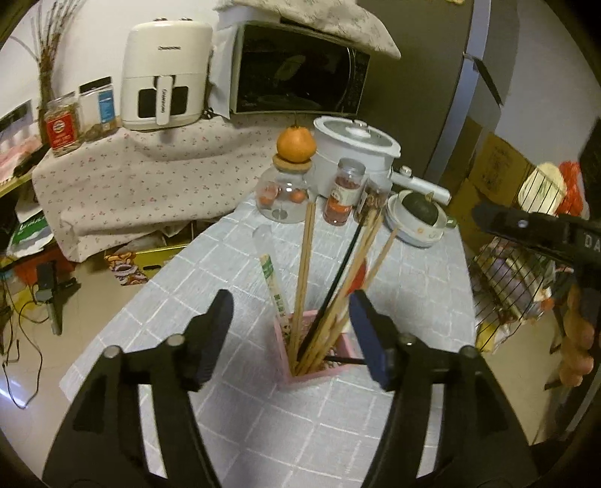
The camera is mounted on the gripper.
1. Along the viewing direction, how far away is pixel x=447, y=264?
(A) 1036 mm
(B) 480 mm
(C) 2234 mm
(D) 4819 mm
B
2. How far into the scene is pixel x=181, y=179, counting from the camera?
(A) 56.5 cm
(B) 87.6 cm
A
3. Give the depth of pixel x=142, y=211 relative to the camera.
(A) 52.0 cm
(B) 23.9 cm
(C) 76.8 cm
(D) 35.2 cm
A
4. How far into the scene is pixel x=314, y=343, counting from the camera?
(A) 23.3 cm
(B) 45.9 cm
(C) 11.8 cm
A
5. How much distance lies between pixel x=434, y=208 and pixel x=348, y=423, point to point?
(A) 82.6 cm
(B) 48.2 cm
B
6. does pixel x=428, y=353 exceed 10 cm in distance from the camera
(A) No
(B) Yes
A
